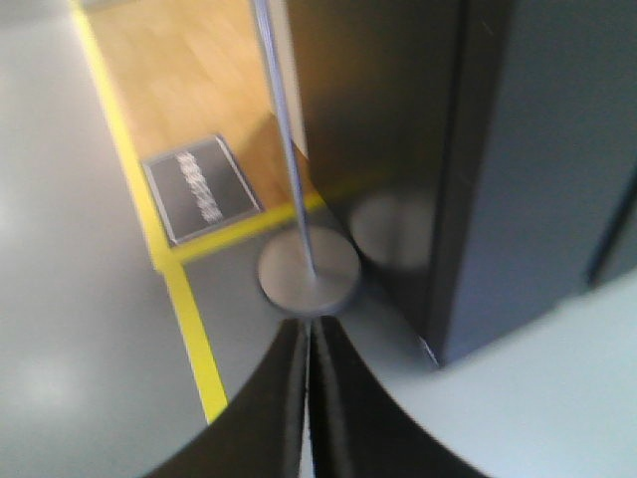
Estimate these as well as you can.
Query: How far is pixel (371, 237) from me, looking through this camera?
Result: 1164 millimeters
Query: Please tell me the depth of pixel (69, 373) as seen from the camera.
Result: 1227 millimeters
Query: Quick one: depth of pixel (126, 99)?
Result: 1965 millimeters
